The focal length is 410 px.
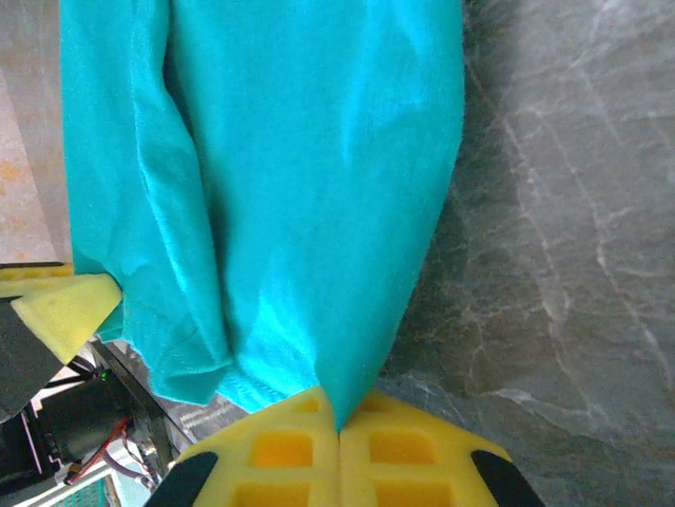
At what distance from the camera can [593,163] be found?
61 mm

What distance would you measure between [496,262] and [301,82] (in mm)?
60

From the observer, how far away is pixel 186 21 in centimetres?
12.0

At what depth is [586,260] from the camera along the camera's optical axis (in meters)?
0.07

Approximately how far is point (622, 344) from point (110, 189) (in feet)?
0.61

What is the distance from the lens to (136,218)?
0.17 metres

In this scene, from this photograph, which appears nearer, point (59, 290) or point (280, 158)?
point (280, 158)

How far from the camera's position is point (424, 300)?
3.61 inches

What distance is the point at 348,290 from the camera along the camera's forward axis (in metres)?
0.09

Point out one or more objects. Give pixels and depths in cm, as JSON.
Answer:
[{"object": "teal cloth", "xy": [296, 180], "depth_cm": 10.4}]

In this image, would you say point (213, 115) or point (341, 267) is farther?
point (213, 115)

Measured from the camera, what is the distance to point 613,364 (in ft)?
0.21

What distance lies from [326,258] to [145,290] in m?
0.10

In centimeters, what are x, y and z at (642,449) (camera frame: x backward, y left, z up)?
(-6.5, -4.8, -3.2)

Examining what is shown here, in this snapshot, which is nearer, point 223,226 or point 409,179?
point 409,179

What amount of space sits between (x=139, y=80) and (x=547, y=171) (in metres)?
0.12

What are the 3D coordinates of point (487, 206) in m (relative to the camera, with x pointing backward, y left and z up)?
(-0.075, -0.027, 0.008)

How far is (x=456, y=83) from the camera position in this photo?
0.07m
